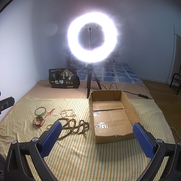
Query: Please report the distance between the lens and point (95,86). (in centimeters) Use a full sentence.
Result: The camera sees point (95,86) at a depth of 62.5 centimeters.
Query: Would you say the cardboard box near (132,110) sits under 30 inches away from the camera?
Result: yep
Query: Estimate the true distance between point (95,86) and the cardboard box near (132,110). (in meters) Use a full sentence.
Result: Point (95,86) and the cardboard box near (132,110) are 0.350 meters apart.
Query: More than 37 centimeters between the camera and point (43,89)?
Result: yep
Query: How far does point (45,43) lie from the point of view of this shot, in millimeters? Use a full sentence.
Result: Relative to the camera, point (45,43) sits at a depth of 742 millimeters.
